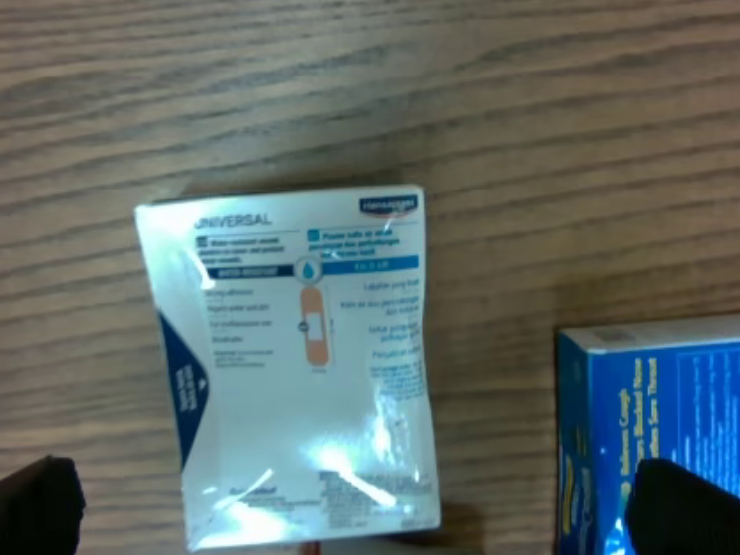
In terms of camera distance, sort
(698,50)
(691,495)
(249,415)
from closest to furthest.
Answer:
1. (691,495)
2. (249,415)
3. (698,50)

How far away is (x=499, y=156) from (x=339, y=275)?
0.075 meters

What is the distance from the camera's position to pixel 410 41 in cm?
18.6

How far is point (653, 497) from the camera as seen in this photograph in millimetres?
88

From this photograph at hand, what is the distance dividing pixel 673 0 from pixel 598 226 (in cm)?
7.6

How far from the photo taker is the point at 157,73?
0.182m

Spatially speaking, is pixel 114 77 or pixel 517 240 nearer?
pixel 114 77

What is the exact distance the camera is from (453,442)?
0.218 metres

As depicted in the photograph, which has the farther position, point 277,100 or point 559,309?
point 559,309

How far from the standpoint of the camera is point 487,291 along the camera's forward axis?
0.206 metres

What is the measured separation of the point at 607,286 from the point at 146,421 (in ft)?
0.571

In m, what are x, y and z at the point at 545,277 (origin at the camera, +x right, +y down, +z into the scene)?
(0.062, 0.000, 0.207)

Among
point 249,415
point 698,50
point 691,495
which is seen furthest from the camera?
point 698,50

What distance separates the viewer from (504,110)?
0.633ft

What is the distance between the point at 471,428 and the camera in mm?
218

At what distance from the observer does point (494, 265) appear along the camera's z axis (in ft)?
0.671

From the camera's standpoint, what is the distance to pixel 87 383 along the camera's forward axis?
0.662 feet

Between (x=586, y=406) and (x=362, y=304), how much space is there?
0.085 meters

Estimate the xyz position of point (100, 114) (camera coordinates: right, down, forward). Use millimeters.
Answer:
(-88, -53, 183)

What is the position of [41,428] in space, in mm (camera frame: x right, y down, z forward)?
(-120, 55, 204)

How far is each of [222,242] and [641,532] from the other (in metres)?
0.118

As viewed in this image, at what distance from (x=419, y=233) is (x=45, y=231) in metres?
0.127
